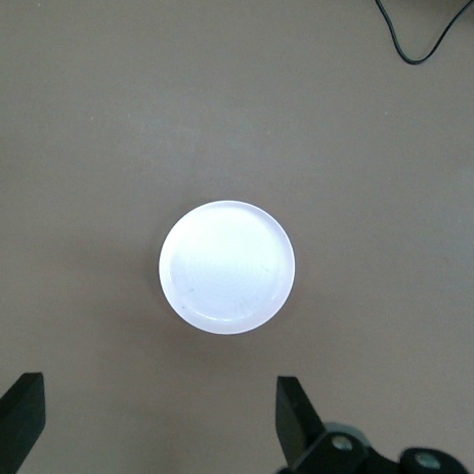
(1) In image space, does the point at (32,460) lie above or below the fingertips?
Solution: Below
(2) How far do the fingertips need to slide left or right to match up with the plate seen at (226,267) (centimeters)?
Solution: Right: 6.6 centimeters
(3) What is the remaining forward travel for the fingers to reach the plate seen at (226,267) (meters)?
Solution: 0.392 meters
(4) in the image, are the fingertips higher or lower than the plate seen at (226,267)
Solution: Lower
